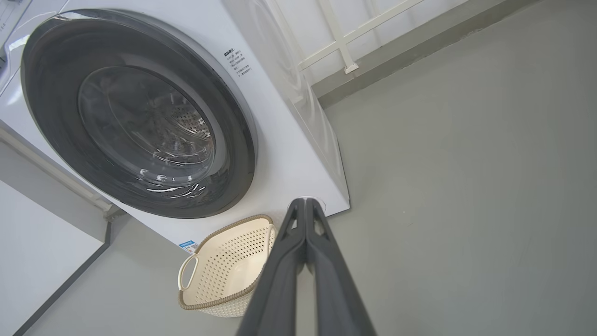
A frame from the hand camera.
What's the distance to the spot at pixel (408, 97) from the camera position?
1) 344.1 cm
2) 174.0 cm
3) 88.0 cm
3) 88.0 cm
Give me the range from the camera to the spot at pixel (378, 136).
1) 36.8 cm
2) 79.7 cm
2) 79.7 cm
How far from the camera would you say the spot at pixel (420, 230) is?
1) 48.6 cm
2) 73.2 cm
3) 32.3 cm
1) 48.6 cm
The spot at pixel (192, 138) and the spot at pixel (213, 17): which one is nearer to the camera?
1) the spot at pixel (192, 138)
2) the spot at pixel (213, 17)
2) the spot at pixel (213, 17)
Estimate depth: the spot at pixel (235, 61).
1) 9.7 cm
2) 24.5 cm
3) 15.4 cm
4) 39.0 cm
4) 39.0 cm
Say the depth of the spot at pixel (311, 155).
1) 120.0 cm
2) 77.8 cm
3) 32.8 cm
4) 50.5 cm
4) 50.5 cm
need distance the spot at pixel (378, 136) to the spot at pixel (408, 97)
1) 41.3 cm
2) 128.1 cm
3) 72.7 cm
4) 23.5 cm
4) 23.5 cm
